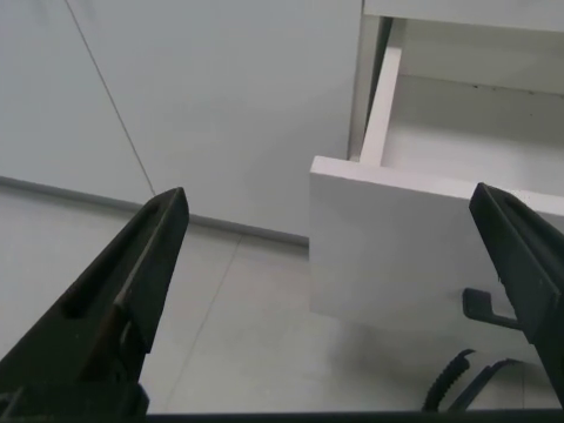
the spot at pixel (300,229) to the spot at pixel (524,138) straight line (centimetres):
42.1
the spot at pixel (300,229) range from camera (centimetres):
77.6
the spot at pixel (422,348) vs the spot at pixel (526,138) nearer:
spot at pixel (526,138)
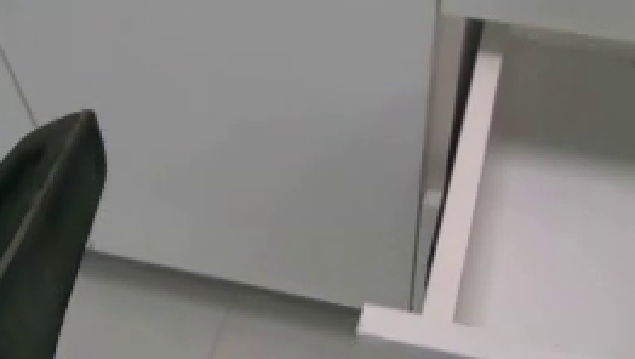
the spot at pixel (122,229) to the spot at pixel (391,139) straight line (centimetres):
38.4
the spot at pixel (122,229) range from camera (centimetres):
92.7
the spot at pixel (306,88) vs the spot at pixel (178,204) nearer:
spot at pixel (306,88)
